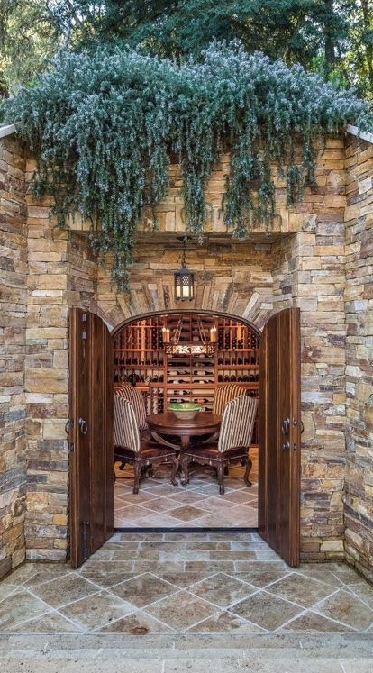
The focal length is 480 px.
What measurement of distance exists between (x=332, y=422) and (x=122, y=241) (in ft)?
7.07

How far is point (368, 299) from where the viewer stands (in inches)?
136

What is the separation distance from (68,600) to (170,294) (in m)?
2.58

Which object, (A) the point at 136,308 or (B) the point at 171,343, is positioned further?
(B) the point at 171,343

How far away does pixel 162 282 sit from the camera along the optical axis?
4508mm

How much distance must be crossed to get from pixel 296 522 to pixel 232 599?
71 centimetres

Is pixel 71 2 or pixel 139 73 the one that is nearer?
pixel 139 73

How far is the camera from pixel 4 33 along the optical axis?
589 centimetres

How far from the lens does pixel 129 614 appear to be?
2.98 m

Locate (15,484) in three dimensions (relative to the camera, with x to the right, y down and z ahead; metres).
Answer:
(-1.29, 1.12, 3.66)

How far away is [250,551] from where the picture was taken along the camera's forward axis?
12.7ft

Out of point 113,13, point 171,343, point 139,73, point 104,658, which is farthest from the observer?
point 171,343

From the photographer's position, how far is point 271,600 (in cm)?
316

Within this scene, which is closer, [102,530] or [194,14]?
[102,530]

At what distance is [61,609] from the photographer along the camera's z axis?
3.05 metres

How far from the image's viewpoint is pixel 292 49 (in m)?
5.42

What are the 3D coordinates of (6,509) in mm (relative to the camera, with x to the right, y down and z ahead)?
(-1317, 1267, 3543)

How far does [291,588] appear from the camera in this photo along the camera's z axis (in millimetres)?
3312

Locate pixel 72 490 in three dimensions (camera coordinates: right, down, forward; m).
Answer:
(-0.81, 1.10, 3.46)

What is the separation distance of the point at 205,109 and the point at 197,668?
3428 mm

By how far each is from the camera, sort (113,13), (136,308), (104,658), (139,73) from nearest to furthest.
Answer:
1. (104,658)
2. (139,73)
3. (136,308)
4. (113,13)

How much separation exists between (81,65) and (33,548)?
362cm

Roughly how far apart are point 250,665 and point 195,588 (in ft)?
2.68
